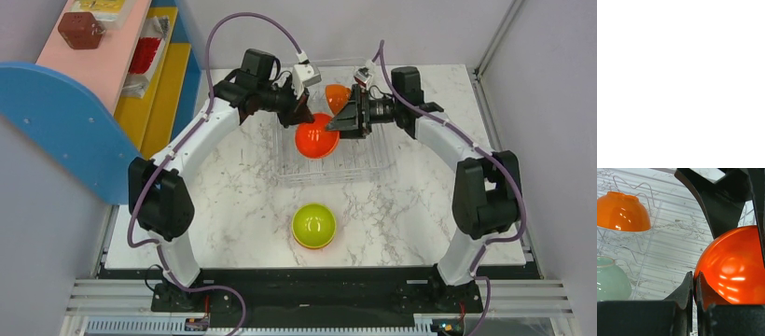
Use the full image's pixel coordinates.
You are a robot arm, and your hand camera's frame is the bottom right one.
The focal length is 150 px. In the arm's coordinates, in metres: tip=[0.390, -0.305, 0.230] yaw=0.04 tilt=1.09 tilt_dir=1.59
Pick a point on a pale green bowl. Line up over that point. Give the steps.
Pale green bowl: at (599, 282)
Where the gripper would land: (693, 282)
Error right in the image ~ -0.155 m
Error up in the image ~ -0.005 m
Image right, in the arm's axes = (cos(yaw), sin(yaw)) = (cos(0.04), sin(0.04)) = (0.999, 0.040)
Image up, in the arm's axes = (-sin(yaw), cos(yaw)) = (-0.040, 0.999)
Move = error right * image right + error up * image up = -0.155 * (0.999, 0.040) + (-0.005) * (-0.040, 0.999) = (-0.155, -0.011) m
Target = tip + move = (0.390, -0.305) + (-0.155, -0.011) = (0.235, -0.316) m
Length of the move = sqrt((-0.155)**2 + (-0.011)**2) = 0.155 m
Lined up already (within 0.02 m)? 0.155 >= 0.02, so no
